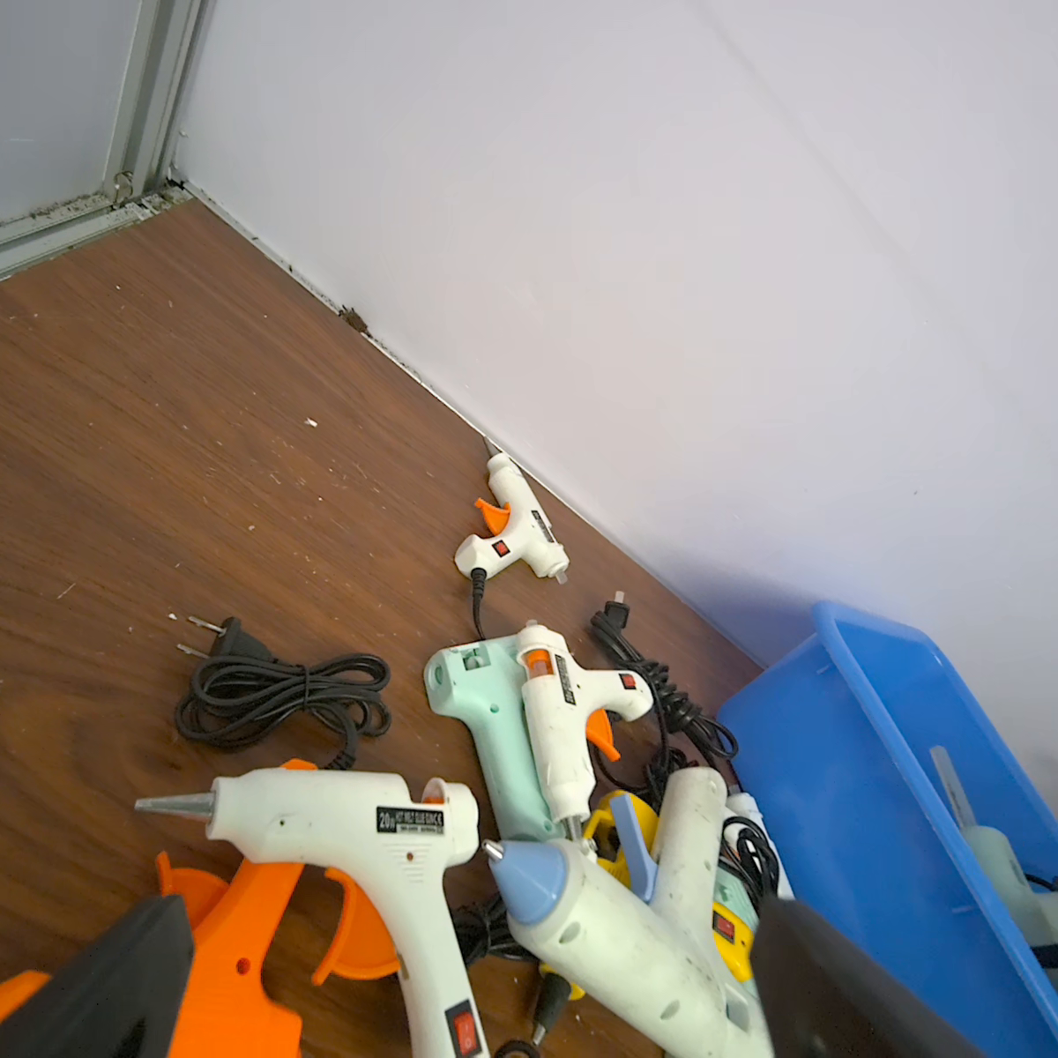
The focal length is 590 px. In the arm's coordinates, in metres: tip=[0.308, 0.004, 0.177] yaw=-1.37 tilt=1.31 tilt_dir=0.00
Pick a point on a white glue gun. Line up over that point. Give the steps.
White glue gun: at (344, 821)
Going straight down, the gripper lands at: (159, 1052)
Offset right in the picture ≈ 0.029 m
Offset up in the picture ≈ 0.058 m
Picture right, in the arm's axes = (cos(yaw), sin(yaw)) = (cos(-1.37), sin(-1.37)) = (0.199, -0.980)
Picture up, in the arm's axes = (-sin(yaw), cos(yaw)) = (0.980, 0.199)
Move = offset right * picture right + offset up * picture up = 0.029 * (0.199, -0.980) + 0.058 * (0.980, 0.199) = (0.063, -0.017) m
Target = tip + move = (0.308, 0.004) + (0.063, -0.017) = (0.371, -0.013) m
Length of the move = sqrt(0.063^2 + (-0.017)^2) = 0.065 m
Lined up before the move (within 0.02 m)? 0.065 >= 0.02, so no
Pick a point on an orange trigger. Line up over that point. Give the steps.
Orange trigger: at (361, 957)
Going straight down, the gripper lands at: (159, 1052)
Offset right in the picture ≈ 0.051 m
Offset up in the picture ≈ 0.025 m
Picture right, in the arm's axes = (cos(yaw), sin(yaw)) = (cos(-1.37), sin(-1.37)) = (0.199, -0.980)
Picture up, in the arm's axes = (-sin(yaw), cos(yaw)) = (0.980, 0.199)
Move = offset right * picture right + offset up * picture up = 0.051 * (0.199, -0.980) + 0.025 * (0.980, 0.199) = (0.035, -0.045) m
Target = tip + move = (0.308, 0.004) + (0.035, -0.045) = (0.343, -0.041) m
Length of the move = sqrt(0.035^2 + (-0.045)^2) = 0.057 m
Lined up before the move (within 0.02 m)? 0.057 >= 0.02, so no
